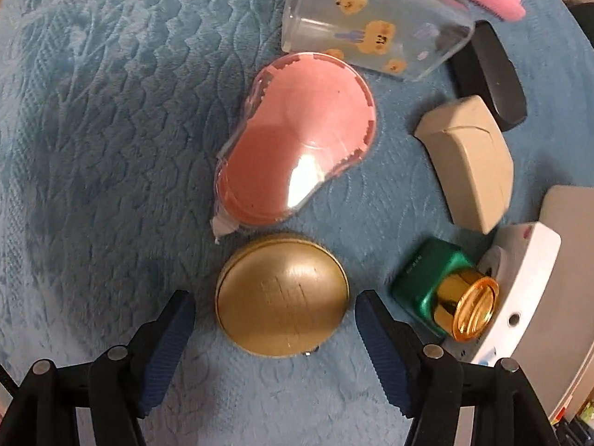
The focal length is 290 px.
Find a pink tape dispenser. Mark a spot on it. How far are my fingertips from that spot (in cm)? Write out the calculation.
Where the fingertips would meet: pixel (271, 295), depth ≈ 13.1 cm
Pink tape dispenser: pixel (293, 139), depth ≈ 9.4 cm
Forward = object depth − fingertip depth = 9.4 − 13.1 = -3.7 cm
Right of the fingertips ≈ 0.8 cm
Down from the fingertips ≈ -6.3 cm
Total distance = √(forward² + right² + down²) = √((-3.7)² + 0.8² + (-6.3)²) = 7.3 cm
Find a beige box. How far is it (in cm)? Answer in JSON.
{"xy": [468, 162], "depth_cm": 9.8}
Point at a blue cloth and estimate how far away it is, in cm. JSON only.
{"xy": [86, 121], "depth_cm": 9.4}
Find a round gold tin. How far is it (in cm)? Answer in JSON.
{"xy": [281, 293], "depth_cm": 10.6}
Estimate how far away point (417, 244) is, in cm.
12.6
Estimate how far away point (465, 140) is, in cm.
9.5
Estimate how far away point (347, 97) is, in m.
0.09
